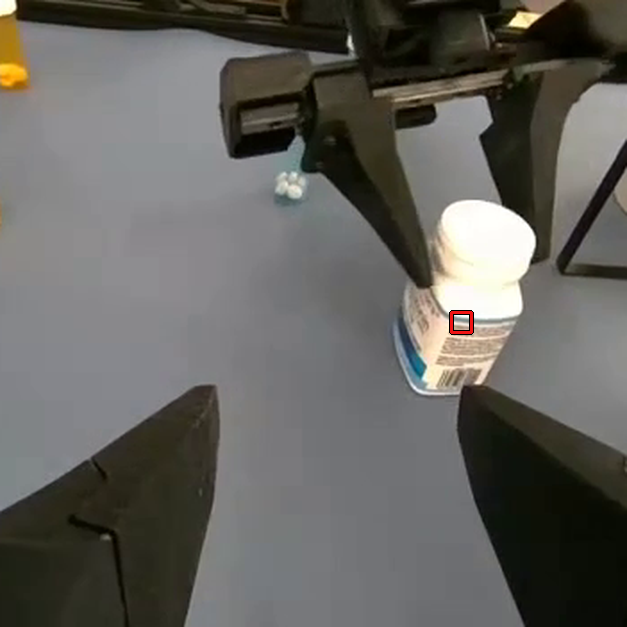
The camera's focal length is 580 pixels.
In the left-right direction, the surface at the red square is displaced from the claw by 5.6 cm to the right.
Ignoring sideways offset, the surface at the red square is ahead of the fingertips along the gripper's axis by 12.6 cm.
